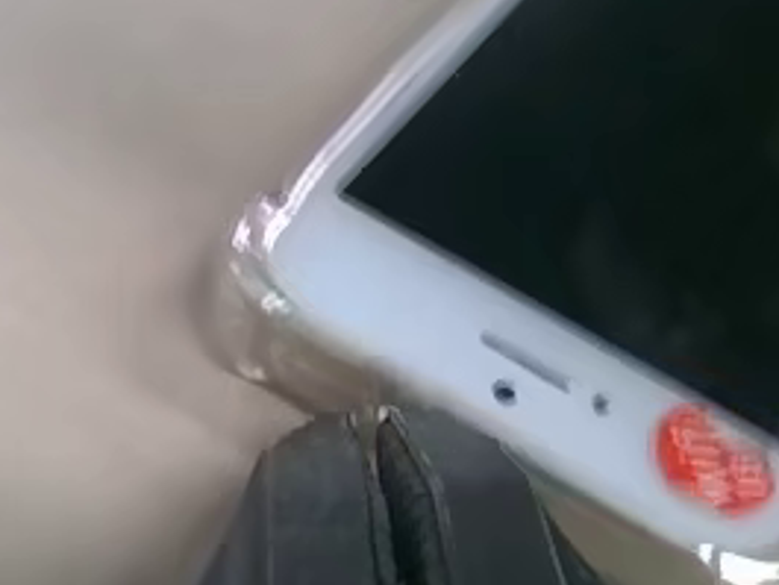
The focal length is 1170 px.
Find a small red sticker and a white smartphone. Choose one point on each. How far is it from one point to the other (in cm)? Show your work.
Small red sticker: pixel (709, 463), depth: about 10.5 cm
White smartphone: pixel (624, 219), depth: about 12.1 cm
Difference across the image: about 2.5 cm
Depth difference = 12.1 - 10.5 = 1.6 cm
Straight-line distance = sqrt(difference across the image^2 + depth difference^2) = sqrt(2.5^2 + 1.6^2) = 3.0 cm
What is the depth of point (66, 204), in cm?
11.8
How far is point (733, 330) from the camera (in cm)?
11.5
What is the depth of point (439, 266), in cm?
11.2
